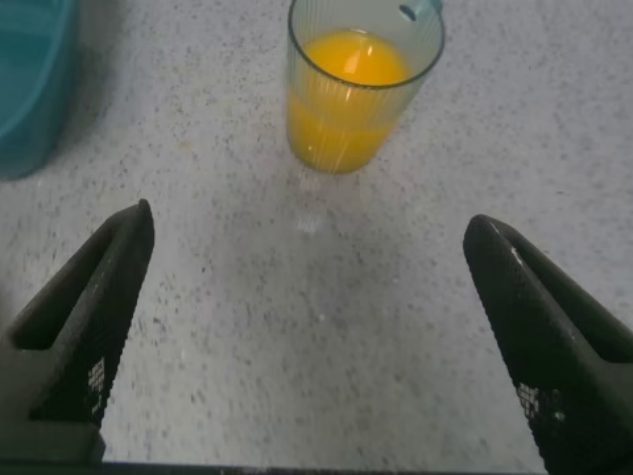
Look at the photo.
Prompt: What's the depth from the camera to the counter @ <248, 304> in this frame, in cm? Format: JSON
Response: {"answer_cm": 28.0}

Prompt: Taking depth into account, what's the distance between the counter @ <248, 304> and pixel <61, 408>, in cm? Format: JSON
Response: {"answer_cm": 21.3}

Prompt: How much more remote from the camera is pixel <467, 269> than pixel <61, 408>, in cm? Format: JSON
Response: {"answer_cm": 24.1}

